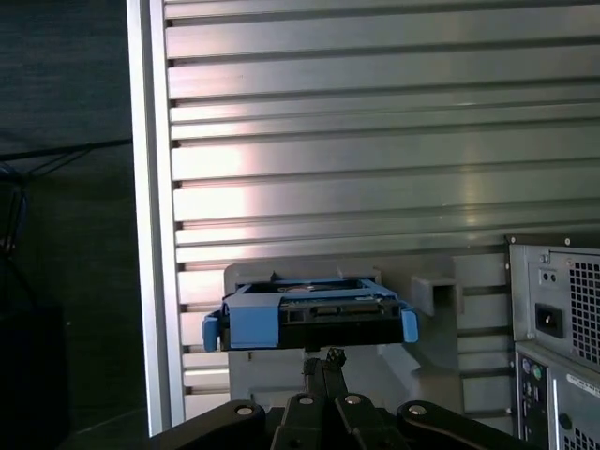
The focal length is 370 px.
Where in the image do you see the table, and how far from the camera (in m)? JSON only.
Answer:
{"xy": [375, 141], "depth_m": 0.358}

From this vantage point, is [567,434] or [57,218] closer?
[567,434]

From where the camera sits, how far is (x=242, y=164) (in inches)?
14.09

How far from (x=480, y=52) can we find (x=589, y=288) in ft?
0.78

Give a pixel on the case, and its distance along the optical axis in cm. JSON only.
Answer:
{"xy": [562, 328], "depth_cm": 30.0}

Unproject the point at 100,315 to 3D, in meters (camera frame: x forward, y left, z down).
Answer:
(1.169, 0.634, 0.274)

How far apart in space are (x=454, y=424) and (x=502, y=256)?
0.30m

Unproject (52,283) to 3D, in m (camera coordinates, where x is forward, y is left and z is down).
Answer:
(1.173, 0.790, 0.174)

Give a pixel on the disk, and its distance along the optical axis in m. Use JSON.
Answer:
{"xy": [309, 320], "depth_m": 0.202}

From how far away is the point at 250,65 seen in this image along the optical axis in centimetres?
35.8

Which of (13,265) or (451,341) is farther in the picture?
(13,265)

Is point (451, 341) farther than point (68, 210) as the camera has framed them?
No

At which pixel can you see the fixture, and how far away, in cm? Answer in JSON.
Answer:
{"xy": [431, 293], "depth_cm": 31.1}

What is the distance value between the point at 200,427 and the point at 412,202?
304 millimetres

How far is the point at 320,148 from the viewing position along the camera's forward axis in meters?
0.36

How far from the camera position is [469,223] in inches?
14.08

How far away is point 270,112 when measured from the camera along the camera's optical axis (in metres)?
0.36

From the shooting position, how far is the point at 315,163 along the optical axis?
1.173ft

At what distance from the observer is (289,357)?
343 mm

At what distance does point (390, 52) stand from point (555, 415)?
347mm

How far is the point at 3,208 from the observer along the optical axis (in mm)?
1149
